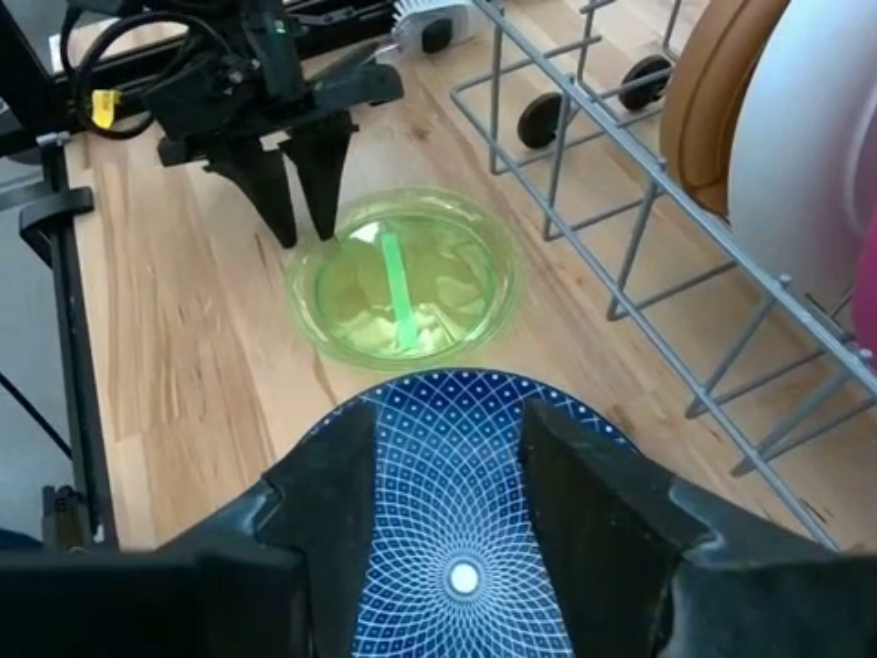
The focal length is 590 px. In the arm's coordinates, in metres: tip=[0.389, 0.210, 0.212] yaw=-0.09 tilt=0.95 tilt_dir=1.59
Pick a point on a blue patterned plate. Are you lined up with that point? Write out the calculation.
Blue patterned plate: pixel (457, 594)
Spot straight below the gripper: (489, 602)
Error right in the image ≈ -0.015 m
Error up in the image ≈ 0.005 m
Image right, in the arm's axes = (cos(yaw), sin(yaw)) = (cos(-0.09), sin(-0.09)) = (0.996, -0.090)
Image up, in the arm's axes = (-sin(yaw), cos(yaw)) = (0.090, 0.996)
Move = error right × image right + error up × image up = -0.015 × (0.996, -0.090) + 0.005 × (0.090, 0.996) = (-0.014, 0.006) m
Goal = tip + move = (0.389, 0.210) + (-0.014, 0.006) = (0.375, 0.216) m
Length of the move = √((-0.014)² + 0.006²) = 0.015 m
Lined up (within 0.02 m)? 0.015 < 0.02, so yes
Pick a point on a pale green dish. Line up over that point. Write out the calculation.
Pale green dish: pixel (404, 286)
Spot straight below the gripper: (489, 602)
Error right in the image ≈ -0.043 m
Error up in the image ≈ 0.199 m
Image right, in the arm's axes = (cos(yaw), sin(yaw)) = (cos(-0.09), sin(-0.09)) = (0.996, -0.090)
Image up, in the arm's axes = (-sin(yaw), cos(yaw)) = (0.090, 0.996)
Move = error right × image right + error up × image up = -0.043 × (0.996, -0.090) + 0.199 × (0.090, 0.996) = (-0.025, 0.202) m
Goal = tip + move = (0.389, 0.210) + (-0.025, 0.202) = (0.364, 0.412) m
Length of the move = √((-0.025)² + 0.202²) = 0.204 m
Lined up before moving (within 0.02 m)? 0.204 ≥ 0.02, so no
